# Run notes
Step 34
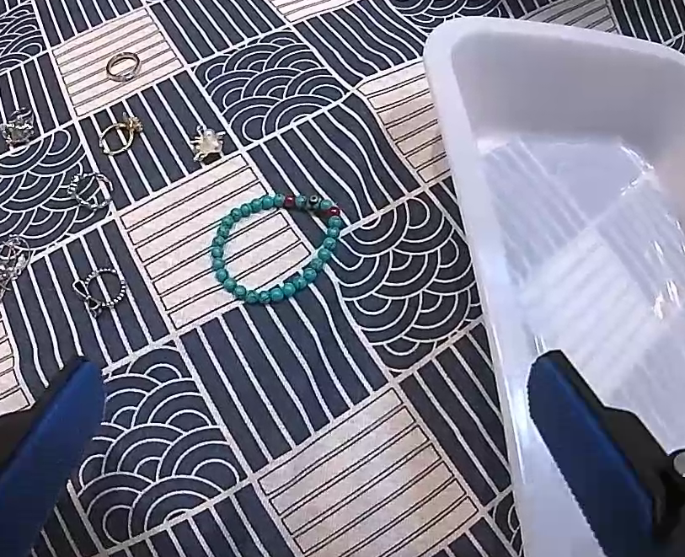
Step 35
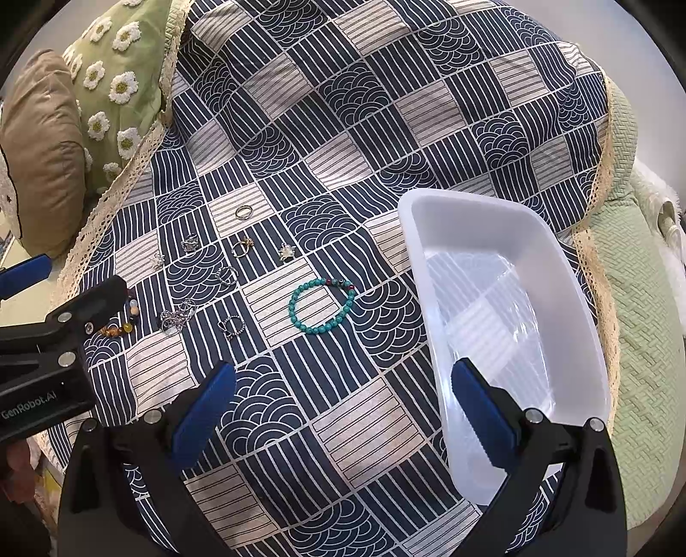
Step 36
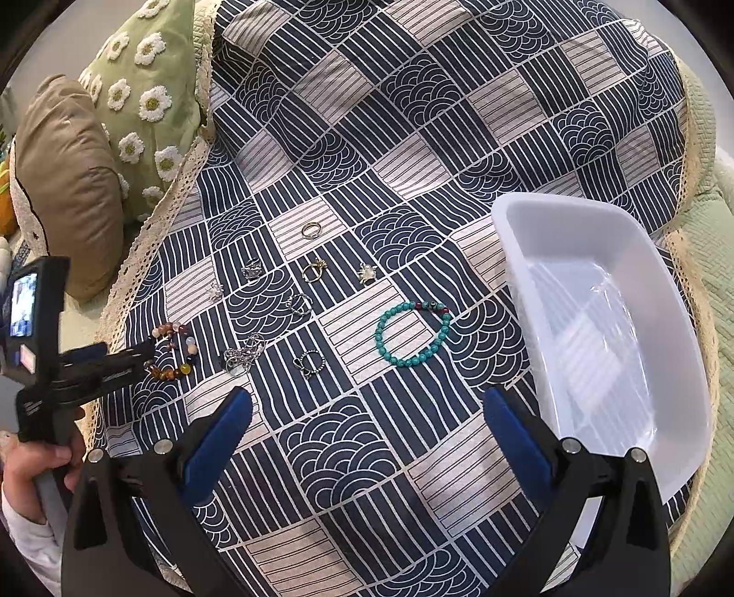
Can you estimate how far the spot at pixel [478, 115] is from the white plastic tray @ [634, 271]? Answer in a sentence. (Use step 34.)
From the white plastic tray @ [634, 271] to the spot at pixel [478, 115] it is 132 millimetres.

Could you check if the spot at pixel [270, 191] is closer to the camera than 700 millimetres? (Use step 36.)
yes

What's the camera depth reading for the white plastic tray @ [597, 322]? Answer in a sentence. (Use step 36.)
By my estimate, the white plastic tray @ [597, 322] is 217 millimetres from the camera.

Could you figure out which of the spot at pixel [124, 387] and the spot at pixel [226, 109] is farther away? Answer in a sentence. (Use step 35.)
Of the pair the spot at pixel [124, 387] and the spot at pixel [226, 109], the one farther out is the spot at pixel [226, 109].

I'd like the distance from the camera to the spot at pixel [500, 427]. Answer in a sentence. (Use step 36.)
The scene depth at the spot at pixel [500, 427] is 91 millimetres.

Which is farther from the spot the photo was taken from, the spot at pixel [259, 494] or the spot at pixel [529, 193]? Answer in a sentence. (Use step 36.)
Seen from the camera, of the spot at pixel [259, 494] and the spot at pixel [529, 193] the further one is the spot at pixel [529, 193].

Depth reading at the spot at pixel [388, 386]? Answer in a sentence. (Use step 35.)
Seen from the camera, the spot at pixel [388, 386] lies at a depth of 218 millimetres.

